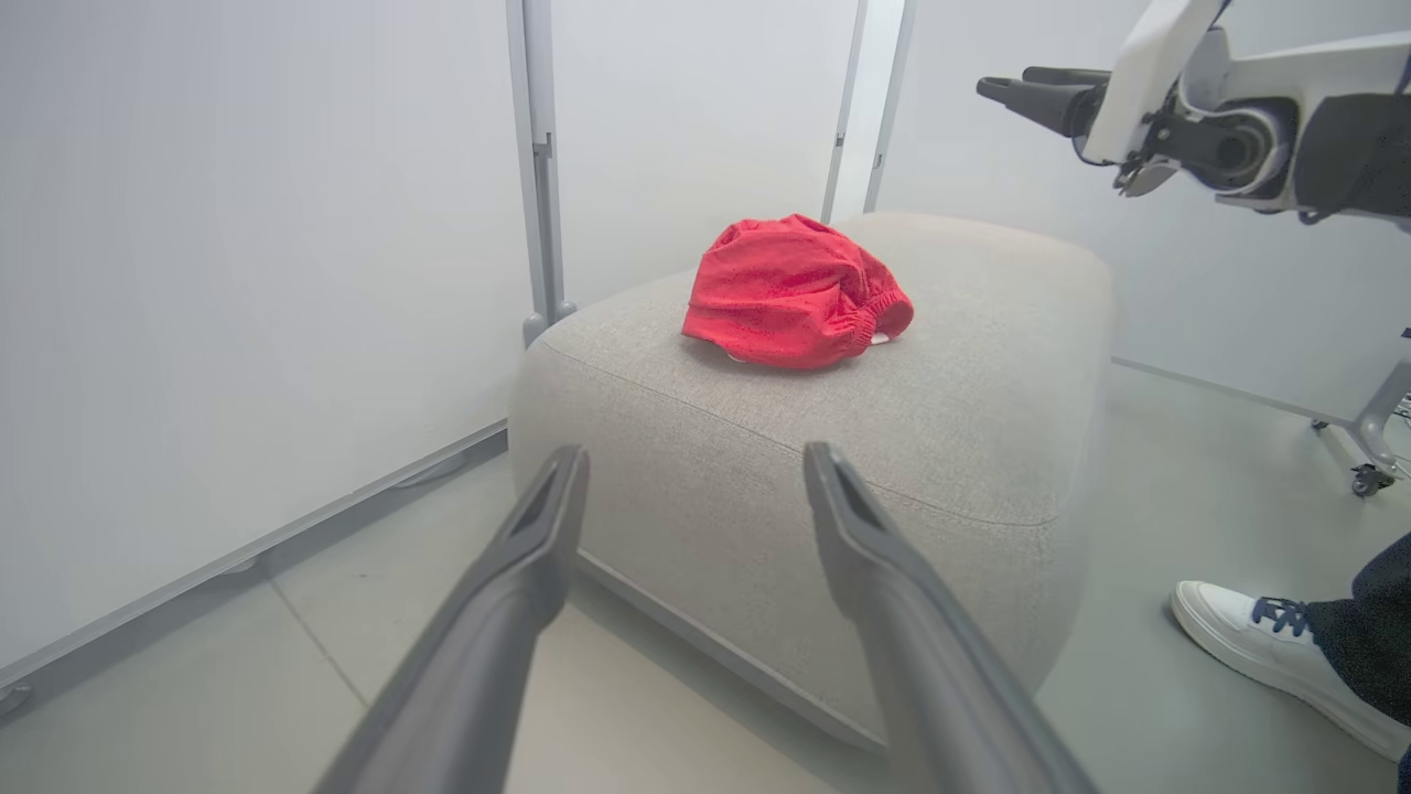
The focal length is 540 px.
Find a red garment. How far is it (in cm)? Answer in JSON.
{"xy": [796, 296], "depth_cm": 44.7}
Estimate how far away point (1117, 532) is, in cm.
82.9
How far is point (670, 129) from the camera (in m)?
1.001
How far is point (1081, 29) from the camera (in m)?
1.032
